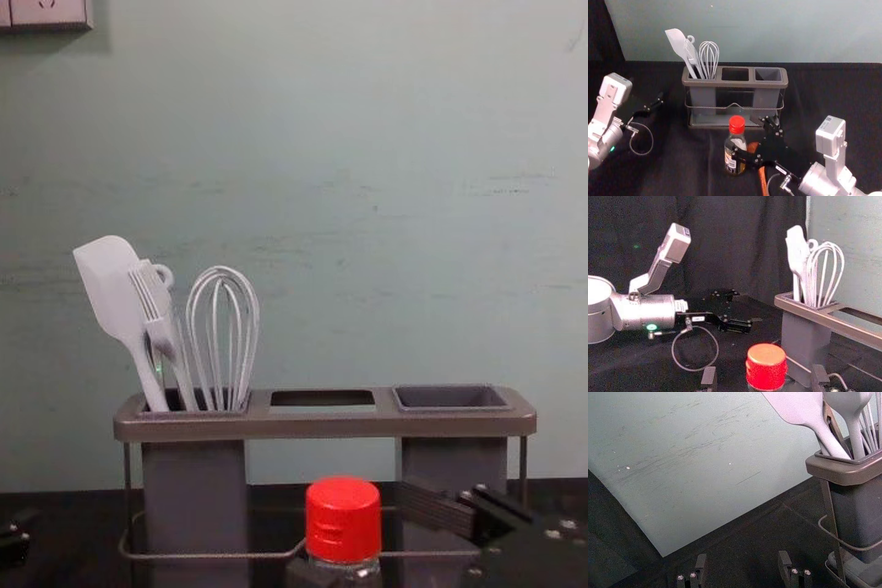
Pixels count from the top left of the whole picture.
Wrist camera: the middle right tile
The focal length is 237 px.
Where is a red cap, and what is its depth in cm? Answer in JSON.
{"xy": [766, 367], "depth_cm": 16.5}
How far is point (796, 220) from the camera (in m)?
0.933
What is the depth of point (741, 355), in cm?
47.0
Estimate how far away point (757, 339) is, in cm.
53.4
